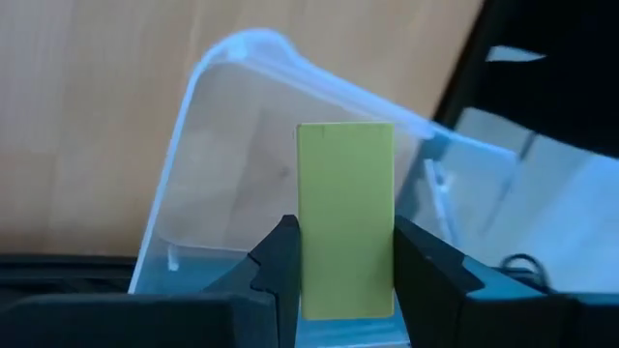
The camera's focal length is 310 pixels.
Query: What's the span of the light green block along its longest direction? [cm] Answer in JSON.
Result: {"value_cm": 5.6}
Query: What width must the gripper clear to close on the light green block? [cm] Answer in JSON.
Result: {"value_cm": 2.7}
